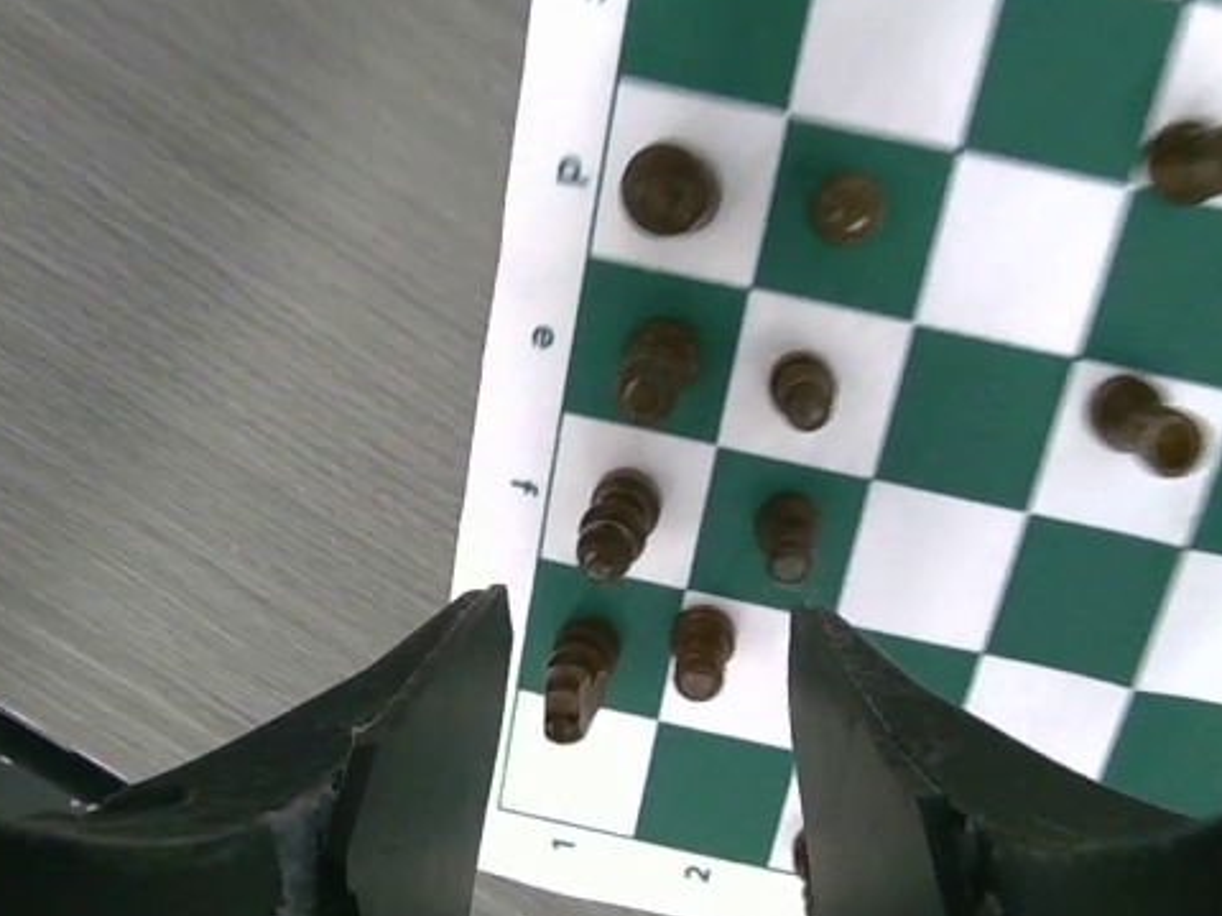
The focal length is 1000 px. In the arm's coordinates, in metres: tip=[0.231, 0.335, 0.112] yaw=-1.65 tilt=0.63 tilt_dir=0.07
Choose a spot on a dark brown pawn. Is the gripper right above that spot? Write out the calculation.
Dark brown pawn: pixel (616, 526)
Where the gripper would land: (692, 487)
Error right in the picture: about -0.013 m
Error up in the picture: about -0.001 m
Picture right, in the arm's axes = (cos(yaw), sin(yaw)) = (cos(-1.65), sin(-1.65)) = (-0.079, -0.997)
Picture up, in the arm's axes = (-sin(yaw), cos(yaw)) = (0.997, -0.079)
Move = error right * picture right + error up * picture up = -0.013 * (-0.079, -0.997) + (-0.001) * (0.997, -0.079) = (0.000, 0.013) m
Target = tip + move = (0.231, 0.335) + (0.000, 0.013) = (0.231, 0.348) m
Distance to move = sqrt(0.000^2 + 0.013^2) = 0.013 m
Lined up (within 0.02 m)? 0.013 < 0.02, so yes
